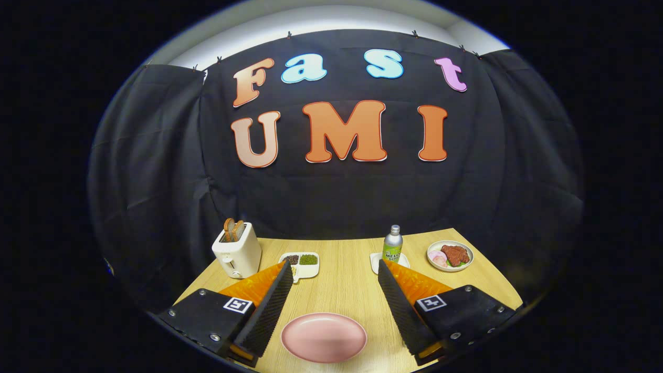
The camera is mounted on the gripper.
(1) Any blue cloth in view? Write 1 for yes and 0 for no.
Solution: 0
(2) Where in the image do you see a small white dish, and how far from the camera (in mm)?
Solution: (374, 260), 554mm
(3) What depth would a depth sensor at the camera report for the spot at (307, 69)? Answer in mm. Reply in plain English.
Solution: The spot at (307, 69) sits about 597mm away.
